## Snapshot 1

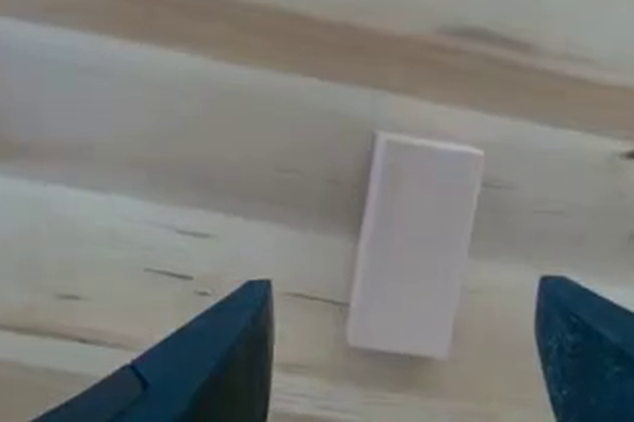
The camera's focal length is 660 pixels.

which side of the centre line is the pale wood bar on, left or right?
Right
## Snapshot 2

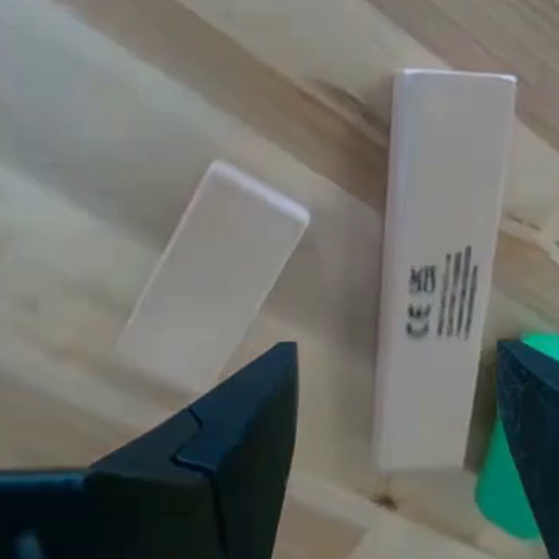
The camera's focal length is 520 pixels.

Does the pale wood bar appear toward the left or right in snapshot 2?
Right
